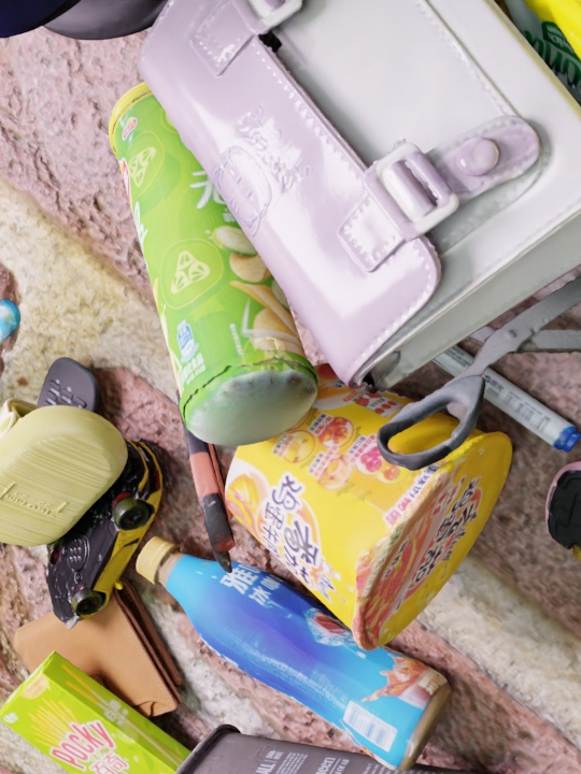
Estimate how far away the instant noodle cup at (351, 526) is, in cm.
55.3
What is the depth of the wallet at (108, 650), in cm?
76.8
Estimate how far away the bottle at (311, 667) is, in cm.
64.4
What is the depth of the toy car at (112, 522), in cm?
71.6
